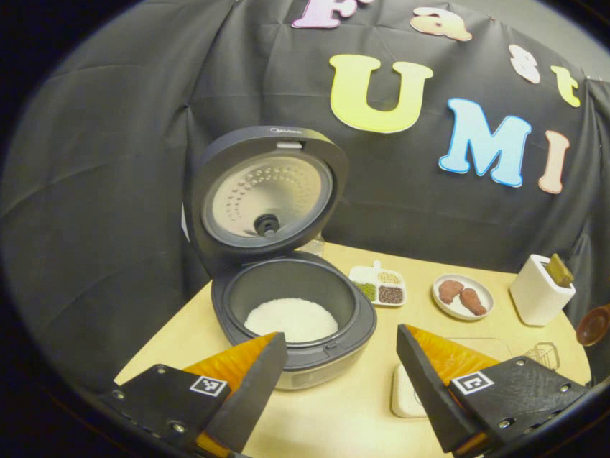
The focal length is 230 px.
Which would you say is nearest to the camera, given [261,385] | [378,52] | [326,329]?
[261,385]

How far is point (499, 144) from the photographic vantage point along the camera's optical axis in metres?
0.537

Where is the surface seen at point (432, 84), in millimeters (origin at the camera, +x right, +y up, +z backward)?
(397, 547, -526)

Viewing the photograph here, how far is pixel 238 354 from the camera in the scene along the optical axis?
108 millimetres

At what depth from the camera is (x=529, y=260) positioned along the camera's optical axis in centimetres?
45.3

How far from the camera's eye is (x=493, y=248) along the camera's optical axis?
2.339ft

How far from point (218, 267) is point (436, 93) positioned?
2.722 ft

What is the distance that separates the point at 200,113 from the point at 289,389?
993 millimetres

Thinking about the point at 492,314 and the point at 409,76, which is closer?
the point at 492,314

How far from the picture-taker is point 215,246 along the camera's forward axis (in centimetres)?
35.0

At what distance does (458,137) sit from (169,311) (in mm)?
1328

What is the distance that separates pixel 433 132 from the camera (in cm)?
60.6

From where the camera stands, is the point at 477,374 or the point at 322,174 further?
the point at 322,174

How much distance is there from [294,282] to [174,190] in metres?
0.650

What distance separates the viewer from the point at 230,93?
2.281ft

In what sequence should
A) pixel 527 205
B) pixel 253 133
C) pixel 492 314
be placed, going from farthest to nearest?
pixel 527 205 → pixel 492 314 → pixel 253 133

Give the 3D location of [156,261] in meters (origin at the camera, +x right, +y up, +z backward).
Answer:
(-0.574, -0.139, -0.738)

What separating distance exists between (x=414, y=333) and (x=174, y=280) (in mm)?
945

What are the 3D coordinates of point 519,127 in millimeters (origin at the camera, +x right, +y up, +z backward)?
(752, 425, -472)

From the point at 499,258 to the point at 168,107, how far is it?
151.1cm

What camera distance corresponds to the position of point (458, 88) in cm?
49.9

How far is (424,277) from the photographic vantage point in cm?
66.4

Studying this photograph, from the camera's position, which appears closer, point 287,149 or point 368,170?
point 287,149
